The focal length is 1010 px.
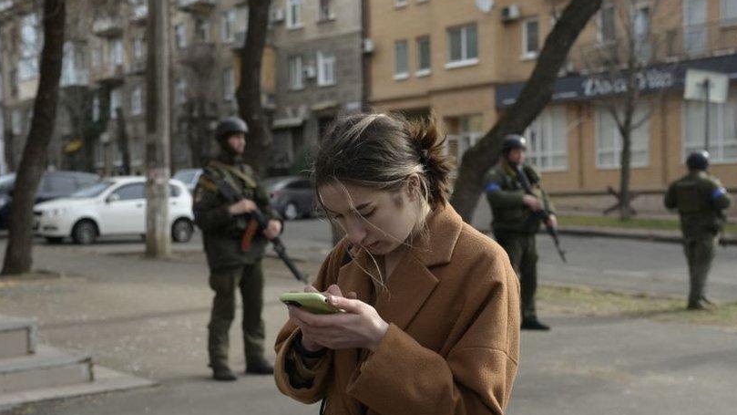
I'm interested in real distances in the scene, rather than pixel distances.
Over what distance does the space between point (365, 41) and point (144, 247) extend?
23.0 m

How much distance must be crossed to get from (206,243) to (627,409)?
3410 mm

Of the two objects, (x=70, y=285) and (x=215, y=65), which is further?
(x=215, y=65)

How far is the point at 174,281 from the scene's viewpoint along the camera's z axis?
1459 centimetres

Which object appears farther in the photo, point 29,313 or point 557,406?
point 29,313

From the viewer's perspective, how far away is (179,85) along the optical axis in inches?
2104

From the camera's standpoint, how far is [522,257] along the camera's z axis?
10092mm

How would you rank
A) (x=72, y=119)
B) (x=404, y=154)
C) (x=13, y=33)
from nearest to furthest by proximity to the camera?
1. (x=404, y=154)
2. (x=13, y=33)
3. (x=72, y=119)

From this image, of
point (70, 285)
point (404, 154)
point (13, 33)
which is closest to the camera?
point (404, 154)

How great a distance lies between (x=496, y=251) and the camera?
2449 mm

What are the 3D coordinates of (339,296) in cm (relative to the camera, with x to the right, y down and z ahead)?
(-7, 20, 228)

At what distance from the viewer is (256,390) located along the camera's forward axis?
24.1ft

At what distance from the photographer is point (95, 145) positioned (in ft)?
202

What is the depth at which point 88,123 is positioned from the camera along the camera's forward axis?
6085 centimetres

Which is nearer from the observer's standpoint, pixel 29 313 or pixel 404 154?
pixel 404 154

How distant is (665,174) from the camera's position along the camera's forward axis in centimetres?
3294

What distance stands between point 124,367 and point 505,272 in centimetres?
644

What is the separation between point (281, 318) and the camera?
35.5ft

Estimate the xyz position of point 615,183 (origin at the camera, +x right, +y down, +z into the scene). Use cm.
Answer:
(833, -80, 3450)

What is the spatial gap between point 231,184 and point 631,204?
1069 inches

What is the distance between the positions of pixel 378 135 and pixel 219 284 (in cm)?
559

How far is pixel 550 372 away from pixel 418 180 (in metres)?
5.63

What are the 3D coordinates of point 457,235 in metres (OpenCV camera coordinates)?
(0.22, 0.07, 2.46)
